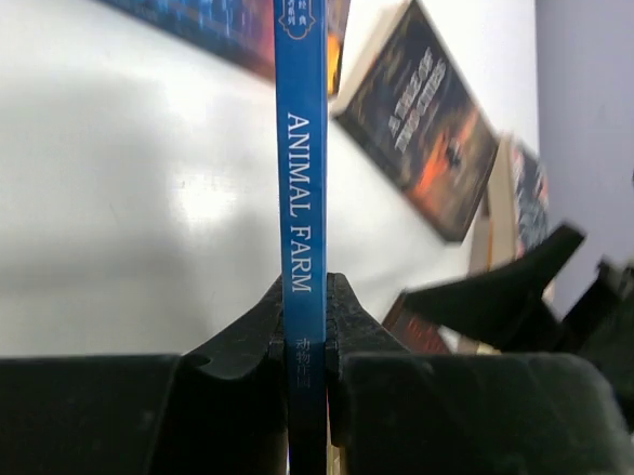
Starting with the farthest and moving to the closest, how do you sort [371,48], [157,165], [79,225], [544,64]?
1. [544,64]
2. [371,48]
3. [157,165]
4. [79,225]

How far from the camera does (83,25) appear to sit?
0.788 feet

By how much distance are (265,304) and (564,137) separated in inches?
27.35

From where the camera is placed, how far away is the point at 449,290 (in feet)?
0.921

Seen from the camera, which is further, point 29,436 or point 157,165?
point 157,165

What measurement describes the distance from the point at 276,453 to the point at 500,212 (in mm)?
484

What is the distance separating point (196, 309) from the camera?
0.282m

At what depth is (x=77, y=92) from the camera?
23.8 centimetres

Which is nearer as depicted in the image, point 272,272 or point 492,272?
point 492,272

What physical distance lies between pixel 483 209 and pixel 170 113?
390 millimetres

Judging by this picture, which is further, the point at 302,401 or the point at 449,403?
the point at 302,401

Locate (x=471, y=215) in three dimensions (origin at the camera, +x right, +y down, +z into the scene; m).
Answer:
(0.172, -0.024, 0.465)

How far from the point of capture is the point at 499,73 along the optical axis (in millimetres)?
555

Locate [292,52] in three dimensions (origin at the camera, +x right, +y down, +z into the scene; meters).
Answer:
(-0.004, -0.031, 0.070)

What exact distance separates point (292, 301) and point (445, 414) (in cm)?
5.6

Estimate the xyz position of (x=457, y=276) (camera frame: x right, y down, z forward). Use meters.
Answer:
(0.162, 0.045, 0.483)

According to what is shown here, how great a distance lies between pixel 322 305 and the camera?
0.280ft

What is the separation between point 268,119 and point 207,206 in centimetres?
8.4

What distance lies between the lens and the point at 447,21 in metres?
0.477

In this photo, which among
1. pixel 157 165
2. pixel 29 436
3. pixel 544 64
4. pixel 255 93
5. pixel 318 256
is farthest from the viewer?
pixel 544 64

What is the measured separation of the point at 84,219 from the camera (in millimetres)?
241

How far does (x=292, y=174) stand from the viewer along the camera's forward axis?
7.6 cm

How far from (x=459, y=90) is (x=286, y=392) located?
432 millimetres
